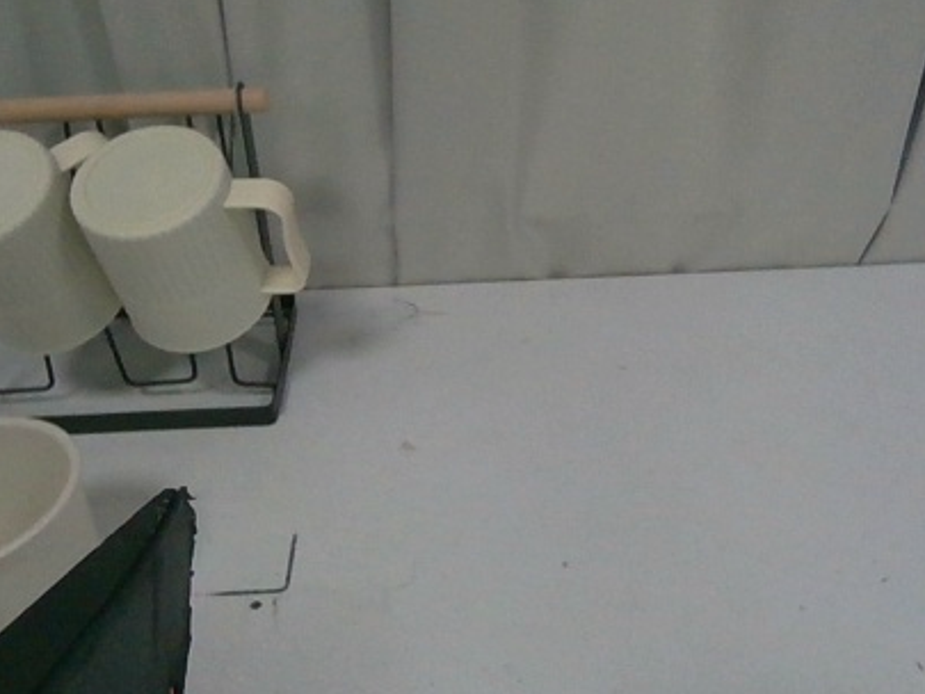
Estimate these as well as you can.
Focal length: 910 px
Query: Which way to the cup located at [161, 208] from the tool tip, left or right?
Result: left
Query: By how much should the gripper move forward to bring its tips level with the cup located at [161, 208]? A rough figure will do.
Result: 308 millimeters
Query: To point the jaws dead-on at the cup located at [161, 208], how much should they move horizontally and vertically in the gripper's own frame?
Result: 145 millimeters left, then 109 millimeters down
